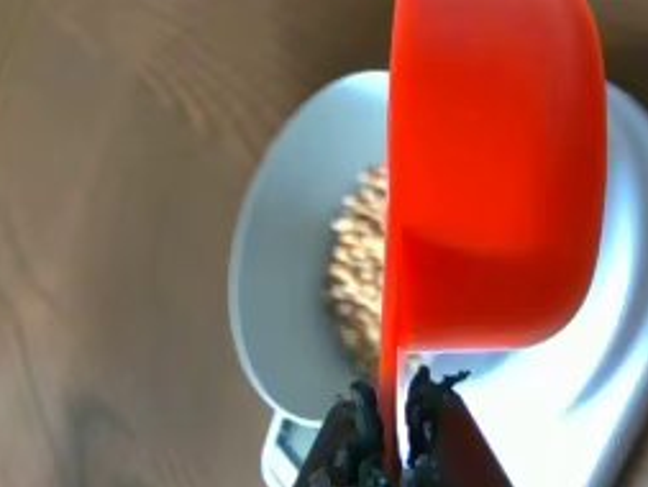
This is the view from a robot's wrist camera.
**Find the distance between the spot at pixel column 370, row 372 and the camera.**
12.3 inches

**Tell me the distance from the camera to the spot at pixel column 326, row 219.**
13.3 inches

**please estimate depth for the spot at pixel column 321, row 378**
12.1 inches

**camera-to-spot at pixel column 267, row 334 minus camera-to-spot at pixel column 559, row 480?**
1.9 inches

**The spot at pixel column 39, row 465: how much farther than the spot at pixel column 160, row 460?**
5.0 inches

